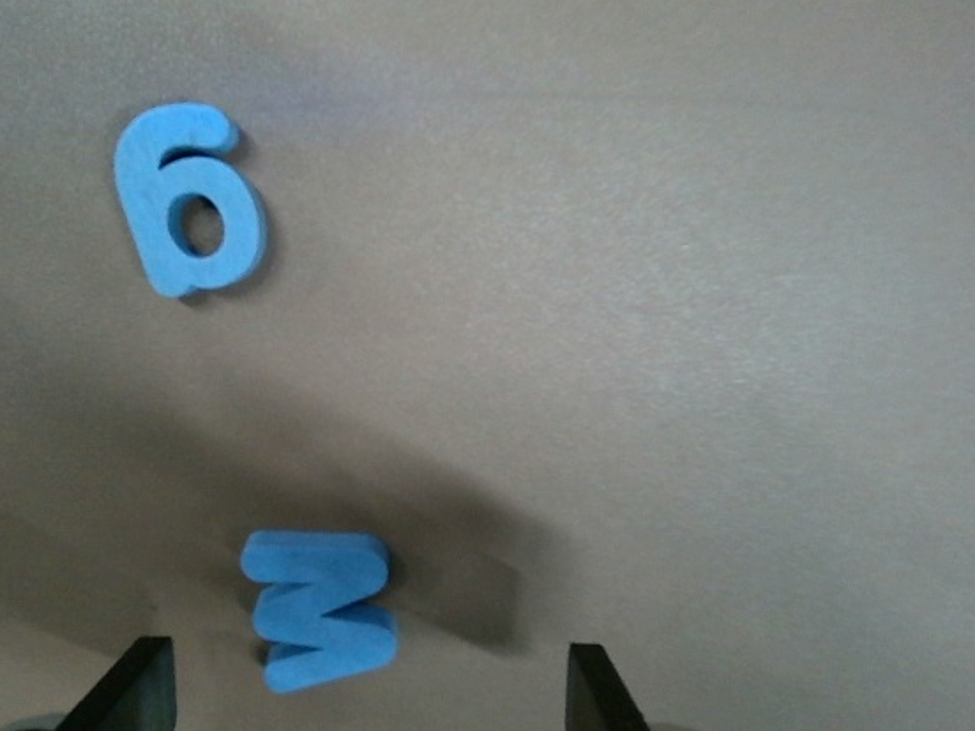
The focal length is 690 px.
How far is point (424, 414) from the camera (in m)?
0.147
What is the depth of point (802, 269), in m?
0.143
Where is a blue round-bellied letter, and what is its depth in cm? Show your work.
Pixel: (189, 200)
Edge pixels: (158, 106), (219, 289)
Size in the image = sqrt((219 - 158)^2 + (289 - 106)^2) = 193 px
Actual size ≈ 3.3 cm
Depth = focal length * actual size / size in the image = 690 * 3.3 / 193 = 11.8 cm
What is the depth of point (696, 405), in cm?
15.1
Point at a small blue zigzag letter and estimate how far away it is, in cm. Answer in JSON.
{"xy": [318, 610], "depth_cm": 15.1}
